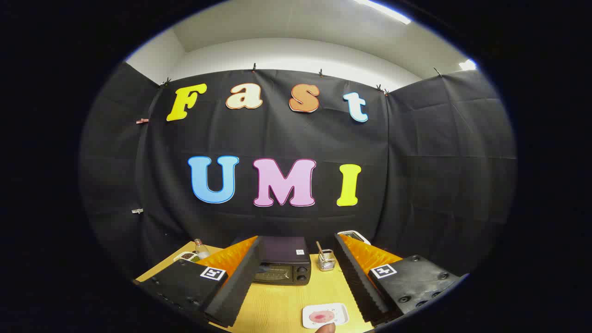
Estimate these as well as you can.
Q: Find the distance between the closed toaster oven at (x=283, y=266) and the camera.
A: roughly 16.5 inches
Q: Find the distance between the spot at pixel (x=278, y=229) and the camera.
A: roughly 32.3 inches
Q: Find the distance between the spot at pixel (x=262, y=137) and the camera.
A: roughly 32.6 inches
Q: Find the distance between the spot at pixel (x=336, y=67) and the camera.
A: roughly 40.5 inches
